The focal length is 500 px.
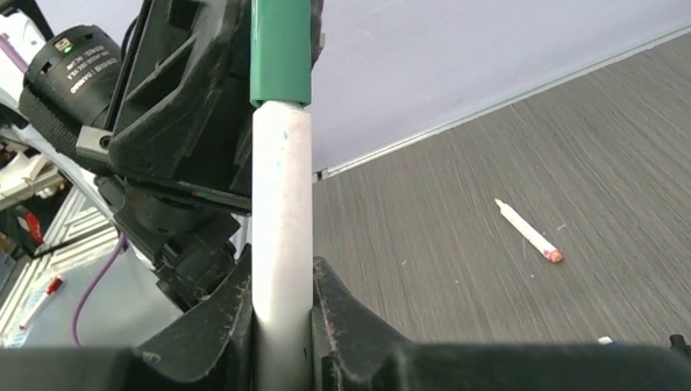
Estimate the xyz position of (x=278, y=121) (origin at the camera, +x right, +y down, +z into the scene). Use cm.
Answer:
(-1.4, -1.6, 10.5)

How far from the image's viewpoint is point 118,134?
0.15m

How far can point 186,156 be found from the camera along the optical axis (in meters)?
0.15

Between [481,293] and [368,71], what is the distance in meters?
0.40

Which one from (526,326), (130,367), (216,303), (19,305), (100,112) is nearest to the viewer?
(130,367)

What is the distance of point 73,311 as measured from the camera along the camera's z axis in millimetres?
791

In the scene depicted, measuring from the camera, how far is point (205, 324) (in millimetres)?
89

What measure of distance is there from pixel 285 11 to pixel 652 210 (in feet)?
1.67

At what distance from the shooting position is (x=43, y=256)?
998mm

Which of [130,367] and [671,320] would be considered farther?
[671,320]

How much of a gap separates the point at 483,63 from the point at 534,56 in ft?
0.25

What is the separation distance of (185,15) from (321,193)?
23.04 inches

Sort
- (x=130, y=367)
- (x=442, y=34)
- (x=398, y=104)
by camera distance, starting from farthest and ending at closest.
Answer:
1. (x=398, y=104)
2. (x=442, y=34)
3. (x=130, y=367)

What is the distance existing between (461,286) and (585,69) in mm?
385

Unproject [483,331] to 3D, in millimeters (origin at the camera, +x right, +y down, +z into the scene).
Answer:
(128, 127, 485)

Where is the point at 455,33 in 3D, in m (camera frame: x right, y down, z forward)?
(0.156, -0.234, 0.748)

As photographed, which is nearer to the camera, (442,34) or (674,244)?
(674,244)

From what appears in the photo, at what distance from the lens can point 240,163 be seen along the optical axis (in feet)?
0.58

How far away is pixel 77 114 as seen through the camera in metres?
0.24

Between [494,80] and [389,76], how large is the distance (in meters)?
0.16

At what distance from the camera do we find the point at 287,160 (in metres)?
0.10

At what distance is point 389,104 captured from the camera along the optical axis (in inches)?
31.80

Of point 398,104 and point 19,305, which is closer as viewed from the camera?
point 398,104
